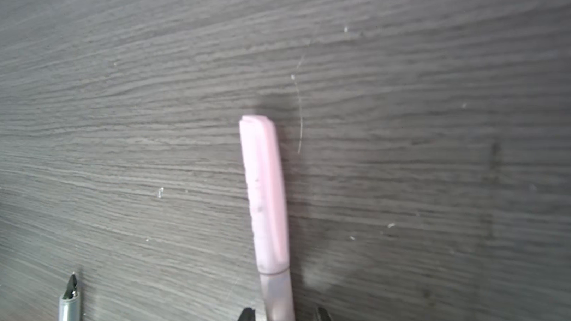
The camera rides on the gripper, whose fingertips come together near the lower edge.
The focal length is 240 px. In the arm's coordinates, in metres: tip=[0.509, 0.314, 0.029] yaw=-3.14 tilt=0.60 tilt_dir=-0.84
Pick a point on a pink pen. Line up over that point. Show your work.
Pink pen: pixel (256, 132)
Going straight down, the gripper lands at: (289, 319)
Offset right in the picture ≈ -0.007 m
Offset up in the picture ≈ 0.068 m
Picture right, in the arm's axes = (cos(yaw), sin(yaw)) = (cos(-3.14), sin(-3.14)) = (-1.000, -0.002)
Picture up, in the arm's axes = (-sin(yaw), cos(yaw)) = (0.002, -1.000)
Move = offset right · picture right + offset up · picture up = -0.007 · (-1.000, -0.002) + 0.068 · (0.002, -1.000) = (0.007, -0.068) m
New position = tip + move = (0.509, 0.314) + (0.007, -0.068) = (0.516, 0.246) m
Distance to move = √(0.007² + (-0.068)²) = 0.068 m
Lined up before the move (within 0.02 m)? 0.068 ≥ 0.02, so no
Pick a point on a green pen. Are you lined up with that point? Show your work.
Green pen: pixel (68, 302)
Going straight down, the gripper lands at: (289, 319)
Offset right in the picture ≈ -0.159 m
Offset up in the picture ≈ -0.027 m, ignoring height (the point only appears above the landing spot because of the viewpoint)
Picture right, in the arm's axes = (cos(yaw), sin(yaw)) = (cos(-3.14), sin(-3.14)) = (-1.000, -0.002)
Picture up, in the arm's axes = (-sin(yaw), cos(yaw)) = (0.002, -1.000)
Move = offset right · picture right + offset up · picture up = -0.159 · (-1.000, -0.002) + (-0.027) · (0.002, -1.000) = (0.159, 0.027) m
New position = tip + move = (0.509, 0.314) + (0.159, 0.027) = (0.668, 0.341) m
Distance to move = √(0.159² + 0.027²) = 0.161 m
Lined up (within 0.02 m)? 0.161 ≥ 0.02, so no
